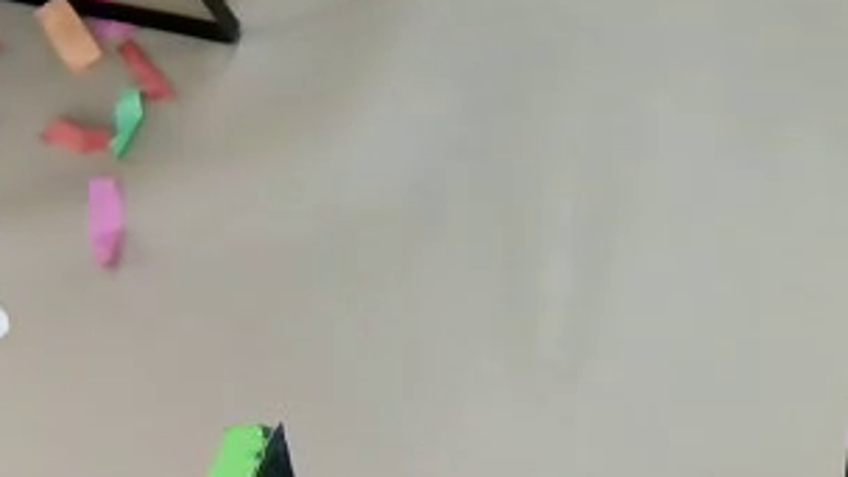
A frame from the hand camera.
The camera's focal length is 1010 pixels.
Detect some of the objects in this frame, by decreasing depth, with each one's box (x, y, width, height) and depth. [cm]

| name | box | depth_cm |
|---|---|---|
| red paper scrap | [120, 39, 56, 61] | 52.5 |
| red paper scrap | [42, 120, 70, 33] | 51.8 |
| green paper scrap | [112, 86, 33, 73] | 51.6 |
| pink paper scrap | [89, 176, 37, 92] | 50.0 |

